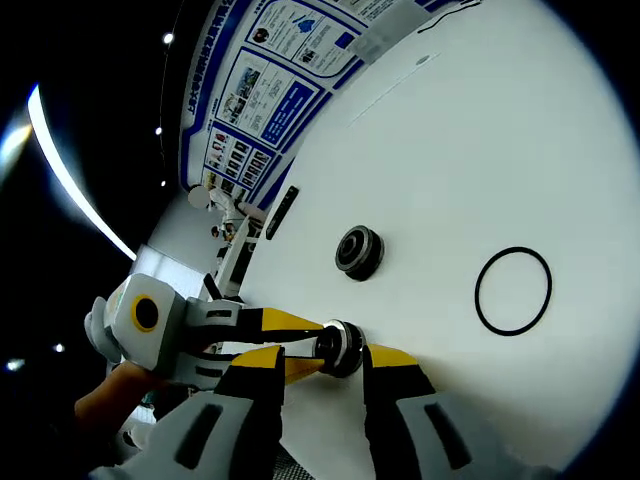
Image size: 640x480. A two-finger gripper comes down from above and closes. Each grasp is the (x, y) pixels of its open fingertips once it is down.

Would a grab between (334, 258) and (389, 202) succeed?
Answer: No

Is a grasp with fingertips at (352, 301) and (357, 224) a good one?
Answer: Yes

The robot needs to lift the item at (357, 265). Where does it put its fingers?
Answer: [[343, 288], [381, 222]]

